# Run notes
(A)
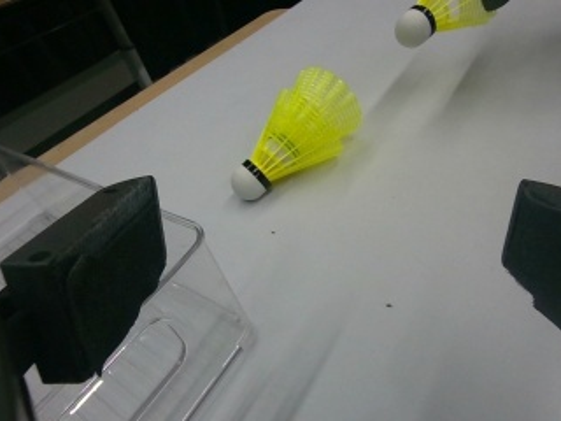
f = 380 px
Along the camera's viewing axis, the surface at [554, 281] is 7.1 centimetres out.
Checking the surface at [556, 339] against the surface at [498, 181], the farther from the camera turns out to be the surface at [498, 181].
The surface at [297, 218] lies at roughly 26.4 centimetres from the camera.
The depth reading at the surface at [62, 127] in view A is 169.9 centimetres.
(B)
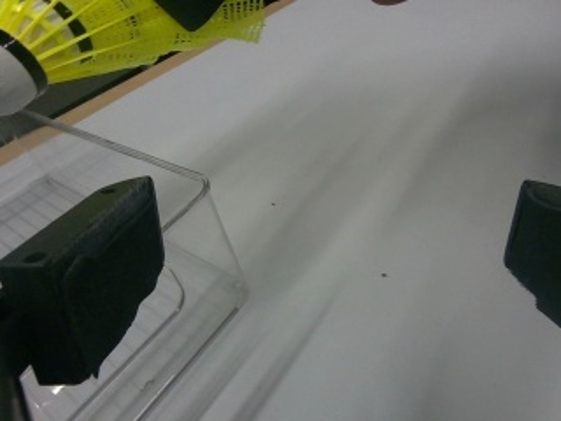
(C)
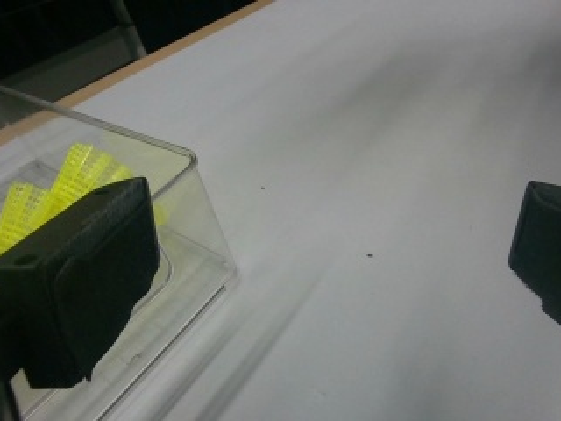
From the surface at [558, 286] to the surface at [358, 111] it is 26.8 centimetres.
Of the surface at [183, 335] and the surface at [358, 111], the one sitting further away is the surface at [358, 111].
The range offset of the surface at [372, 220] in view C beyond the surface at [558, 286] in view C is 15.1 centimetres.
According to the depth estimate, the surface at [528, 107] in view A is 29.0 centimetres from the camera.
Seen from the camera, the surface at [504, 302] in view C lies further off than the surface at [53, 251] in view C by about 10.4 centimetres.
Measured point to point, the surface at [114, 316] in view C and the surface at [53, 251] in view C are 2.1 centimetres apart.
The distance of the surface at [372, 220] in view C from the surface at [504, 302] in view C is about 8.2 centimetres.
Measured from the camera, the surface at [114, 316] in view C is 7.9 centimetres away.
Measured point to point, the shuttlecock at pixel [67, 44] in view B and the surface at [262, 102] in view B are 24.5 centimetres apart.
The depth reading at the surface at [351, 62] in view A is 43.5 centimetres.
